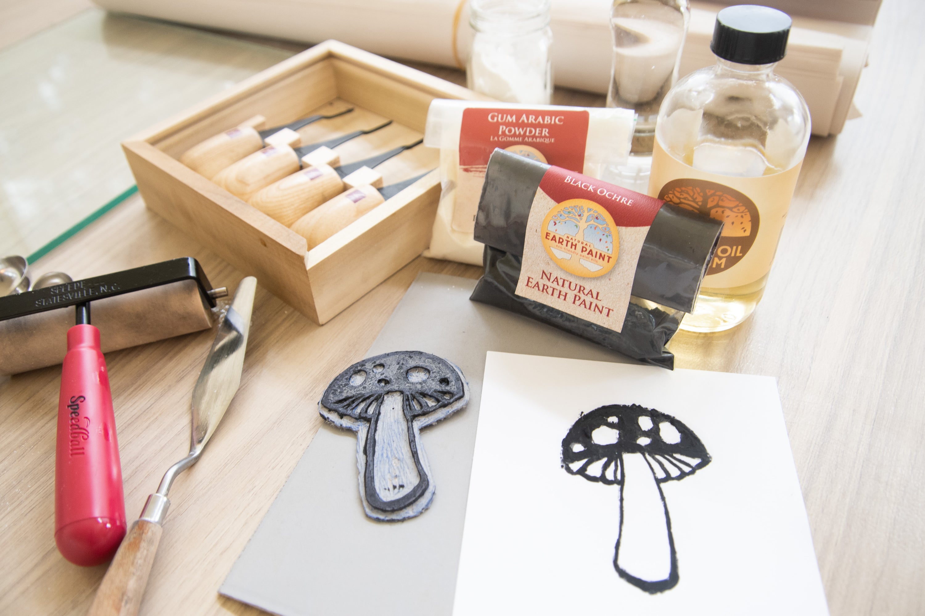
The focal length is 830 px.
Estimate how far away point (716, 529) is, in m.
0.330
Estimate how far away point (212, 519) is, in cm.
34.2
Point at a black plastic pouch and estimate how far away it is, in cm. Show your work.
Pixel: (651, 278)
Opposite edges: (475, 218), (694, 302)
Size in the image = sqrt((694 - 475)^2 + (302 - 218)^2) = 235 px
True size ≈ 10.6 cm
Distance from the camera = focal length * true size / size in the image = 830 * 10.6 / 235 = 37.4 cm
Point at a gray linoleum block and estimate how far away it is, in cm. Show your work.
Pixel: (327, 496)
Opposite edges: (294, 615), (502, 312)
Size in the image = sqrt((502 - 294)^2 + (615 - 312)^2) = 368 px
True size ≈ 14.8 cm
Distance from the camera = focal length * true size / size in the image = 830 * 14.8 / 368 = 33.4 cm
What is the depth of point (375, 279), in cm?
43.9
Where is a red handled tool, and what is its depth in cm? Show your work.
Pixel: (86, 454)
Opposite edges: (82, 304), (90, 565)
Size in the image = sqrt((90 - 82)^2 + (565 - 304)^2) = 261 px
True size ≈ 10.3 cm
Distance from the camera = focal length * true size / size in the image = 830 * 10.3 / 261 = 32.8 cm
